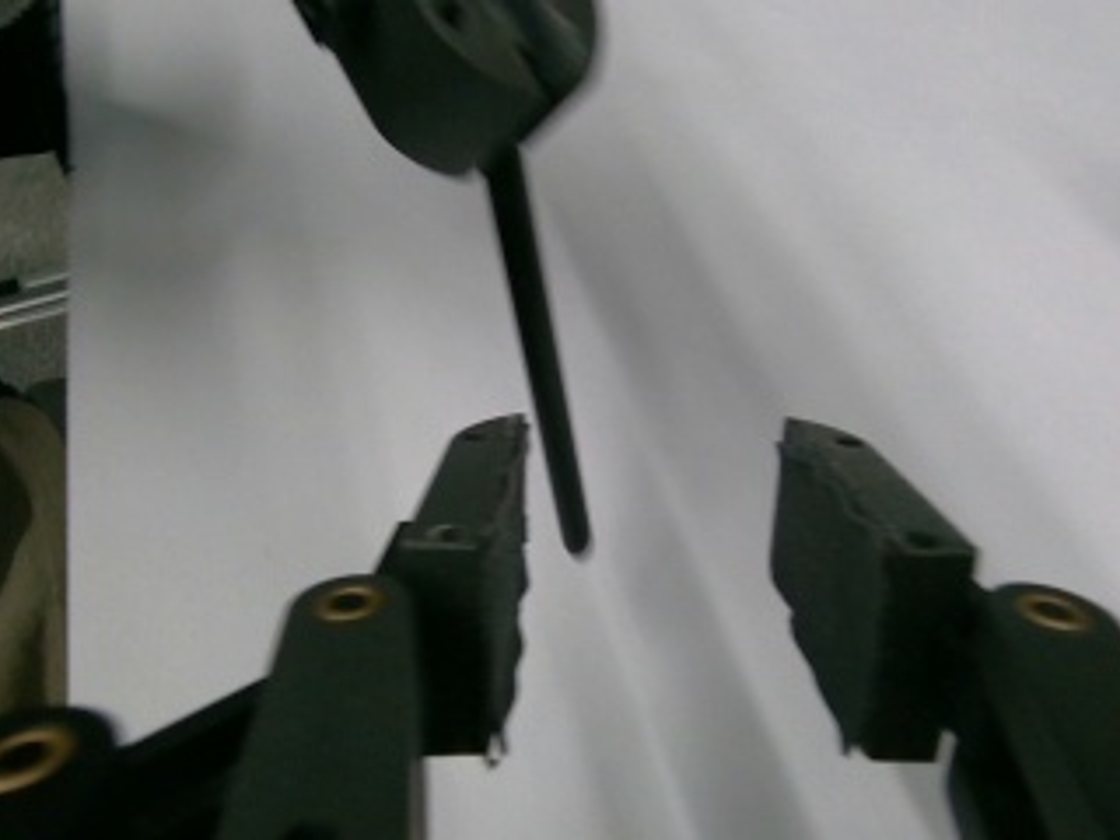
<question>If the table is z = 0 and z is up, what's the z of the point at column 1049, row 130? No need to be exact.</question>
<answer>Its height is 0 centimeters.</answer>
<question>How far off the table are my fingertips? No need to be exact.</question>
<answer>The tips are 6 centimeters up.</answer>
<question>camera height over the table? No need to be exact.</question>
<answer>It's 16 centimeters up.</answer>
